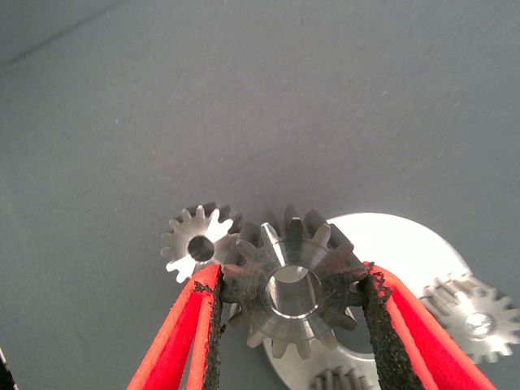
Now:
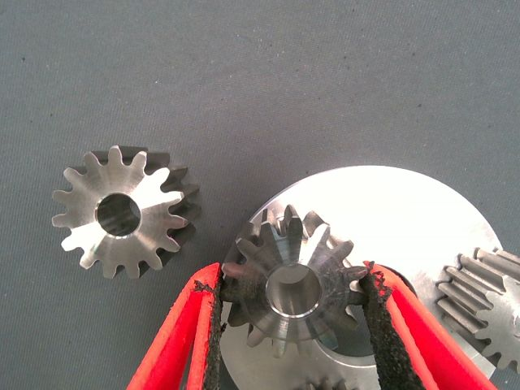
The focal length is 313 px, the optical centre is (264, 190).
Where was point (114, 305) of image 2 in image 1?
hidden
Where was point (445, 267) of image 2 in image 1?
[426, 286]
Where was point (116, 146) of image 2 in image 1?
[201, 205]
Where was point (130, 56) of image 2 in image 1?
[205, 143]
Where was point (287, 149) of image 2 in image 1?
[309, 202]
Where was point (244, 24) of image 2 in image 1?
[279, 121]
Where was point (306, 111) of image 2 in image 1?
[322, 176]
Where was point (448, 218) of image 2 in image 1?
[426, 251]
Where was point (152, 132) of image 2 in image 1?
[218, 191]
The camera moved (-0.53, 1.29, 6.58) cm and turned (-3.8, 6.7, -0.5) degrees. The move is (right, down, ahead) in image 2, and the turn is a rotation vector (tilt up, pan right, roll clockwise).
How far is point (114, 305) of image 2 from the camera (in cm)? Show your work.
In image 1: hidden, so can't triangulate
Estimated depth ≈ 15.1 cm
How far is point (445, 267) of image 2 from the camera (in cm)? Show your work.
In image 1: (426, 286)
Lens distortion: small
Without the rotation = (426, 286) rotated by (3.8, -6.7, 0.5) degrees = (379, 261)
Disparity in x = 379 - 445 = -66 px
Pixels from centre = 379 - 264 = 115 px
Depth = (focal length · move right - pixels from centre · move ahead) / disparity = (313 · (-0.53) - 115 · 6.58) / (-66) = (-165.89 - 756.7) / (-66) = -922.59 / (-66) = 14.0 cm
